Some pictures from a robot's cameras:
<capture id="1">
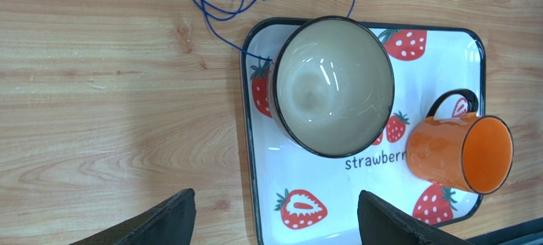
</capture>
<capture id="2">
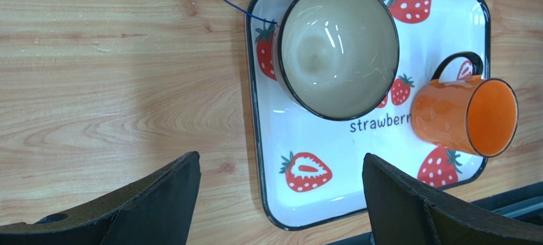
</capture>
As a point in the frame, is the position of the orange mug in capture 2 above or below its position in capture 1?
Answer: above
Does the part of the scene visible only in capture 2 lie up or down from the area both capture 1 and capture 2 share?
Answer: down
